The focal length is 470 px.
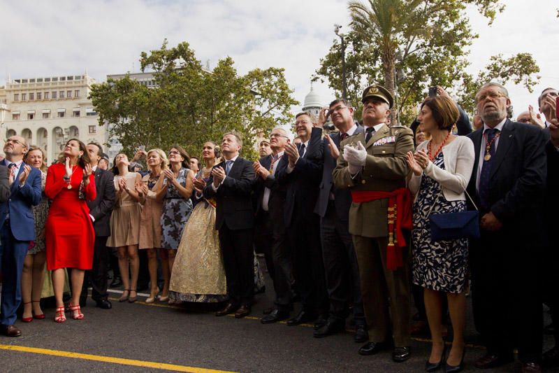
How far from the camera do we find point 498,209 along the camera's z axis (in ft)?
11.9

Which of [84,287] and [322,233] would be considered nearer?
[322,233]

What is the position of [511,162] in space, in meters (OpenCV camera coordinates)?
(1.82, -0.19, 3.73)

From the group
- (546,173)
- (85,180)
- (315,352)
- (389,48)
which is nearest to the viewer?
(546,173)

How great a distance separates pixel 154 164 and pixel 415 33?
14.2 meters

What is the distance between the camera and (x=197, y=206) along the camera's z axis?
20.8ft

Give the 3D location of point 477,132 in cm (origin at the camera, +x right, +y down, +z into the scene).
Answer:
(170, -46, 406)

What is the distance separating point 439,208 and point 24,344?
418 cm

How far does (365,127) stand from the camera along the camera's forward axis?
4496 mm

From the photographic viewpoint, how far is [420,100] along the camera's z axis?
70.4ft

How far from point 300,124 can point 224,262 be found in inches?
78.0

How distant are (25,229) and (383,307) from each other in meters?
3.92

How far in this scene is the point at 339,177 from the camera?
14.1ft

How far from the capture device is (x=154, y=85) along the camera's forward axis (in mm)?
37094

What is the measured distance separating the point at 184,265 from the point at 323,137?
95.0 inches

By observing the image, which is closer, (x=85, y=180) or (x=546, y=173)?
(x=546, y=173)

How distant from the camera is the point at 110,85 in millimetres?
30750

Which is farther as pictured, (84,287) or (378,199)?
(84,287)

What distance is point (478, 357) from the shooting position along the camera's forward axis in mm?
4008

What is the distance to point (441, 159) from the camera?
3.85m

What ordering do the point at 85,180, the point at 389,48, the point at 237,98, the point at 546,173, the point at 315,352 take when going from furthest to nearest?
the point at 237,98
the point at 389,48
the point at 85,180
the point at 315,352
the point at 546,173

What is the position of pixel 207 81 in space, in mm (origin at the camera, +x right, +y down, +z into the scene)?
(-4053, -5874, 26516)

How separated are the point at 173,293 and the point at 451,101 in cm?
408
